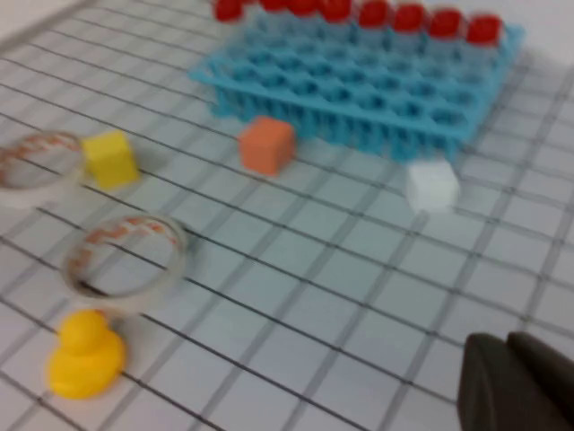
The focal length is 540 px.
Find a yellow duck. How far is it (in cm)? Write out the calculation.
Location: (86, 355)
Endpoints: (57, 346), (123, 369)
Span in pixels = √((123 - 57)² + (369 - 346)²) = 70 px
Real span ≈ 4.3 cm
Distance = focal length · real span / span in pixels = 540 · 4.3 / 70 = 33.2 cm
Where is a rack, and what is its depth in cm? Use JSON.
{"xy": [359, 89], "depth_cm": 47.4}
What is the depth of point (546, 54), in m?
0.57
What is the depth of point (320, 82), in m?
0.49
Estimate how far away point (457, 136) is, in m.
0.42
